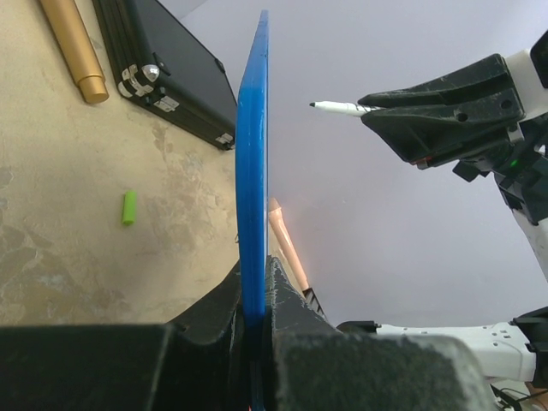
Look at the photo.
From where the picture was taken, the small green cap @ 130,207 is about 36.2 cm away.
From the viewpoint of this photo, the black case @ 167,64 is 46.9 cm away.
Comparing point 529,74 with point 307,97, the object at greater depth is point 307,97.
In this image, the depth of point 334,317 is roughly 80.5 cm.
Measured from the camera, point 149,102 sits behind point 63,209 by 17.1 cm.
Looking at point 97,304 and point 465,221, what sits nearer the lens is point 97,304.
